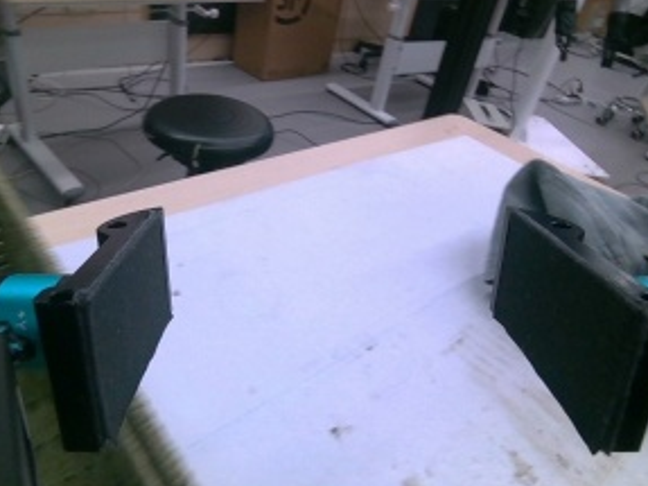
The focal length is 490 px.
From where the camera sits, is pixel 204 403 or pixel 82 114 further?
pixel 82 114

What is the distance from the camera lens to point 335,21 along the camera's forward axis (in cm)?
275.8

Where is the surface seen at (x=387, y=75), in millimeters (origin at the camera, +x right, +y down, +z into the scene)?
(299, -802, 2363)

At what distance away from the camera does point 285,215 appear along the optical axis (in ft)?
1.56

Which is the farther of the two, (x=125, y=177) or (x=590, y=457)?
(x=125, y=177)

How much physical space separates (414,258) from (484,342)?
4.03 inches

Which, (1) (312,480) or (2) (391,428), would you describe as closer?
(1) (312,480)

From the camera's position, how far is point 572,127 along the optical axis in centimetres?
285.6

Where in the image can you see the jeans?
(624, 229)

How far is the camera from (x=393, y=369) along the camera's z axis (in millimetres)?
352

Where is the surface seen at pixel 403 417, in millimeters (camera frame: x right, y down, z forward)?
(50, 112, 323)

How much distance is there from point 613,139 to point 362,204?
9.280 ft

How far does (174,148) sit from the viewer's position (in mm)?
1060

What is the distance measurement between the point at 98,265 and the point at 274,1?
2628 mm

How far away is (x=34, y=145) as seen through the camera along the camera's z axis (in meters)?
1.57

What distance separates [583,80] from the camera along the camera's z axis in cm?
345.5

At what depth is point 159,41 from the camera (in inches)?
71.22

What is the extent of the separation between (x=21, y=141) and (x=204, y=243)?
153.2cm
